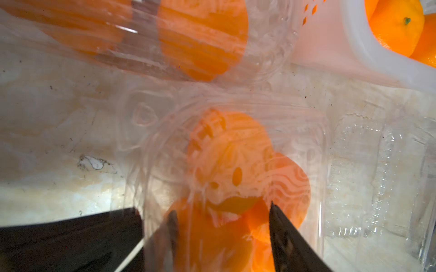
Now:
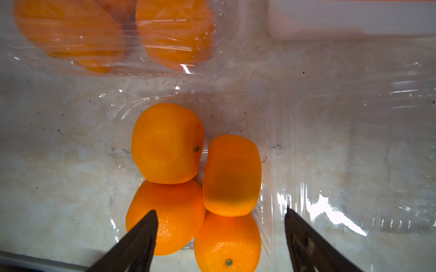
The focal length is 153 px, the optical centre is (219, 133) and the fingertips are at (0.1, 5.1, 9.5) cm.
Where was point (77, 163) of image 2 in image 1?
[16, 175]
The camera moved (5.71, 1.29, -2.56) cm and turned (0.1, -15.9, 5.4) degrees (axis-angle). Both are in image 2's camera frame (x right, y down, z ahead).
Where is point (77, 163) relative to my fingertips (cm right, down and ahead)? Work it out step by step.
Same point in image 1: (16, 175)
Lens distortion: small
Without the rotation = (16, 175) rotated by (-0.1, 15.9, -5.4) degrees = (106, 178)
Parallax in x = 106 - 77 = 29 px
Pixels from centre = 106 - 219 = -113 px
Depth = (focal length * move right - pixels from centre * move ahead) / parallax = (153 * 5.71 - (-113) * (-2.56)) / 29 = (873.63 - 289.28) / 29 = 584.35 / 29 = 20.2 cm
Right of the camera: about -18.9 cm
Down from the camera: about 3.6 cm
Offset = (right, down, depth) - fingertips = (-18.9, 3.6, 20.2) - (0.1, 5.1, 9.5) = (-19.0, -1.5, 10.7) cm
Between the fingers? no
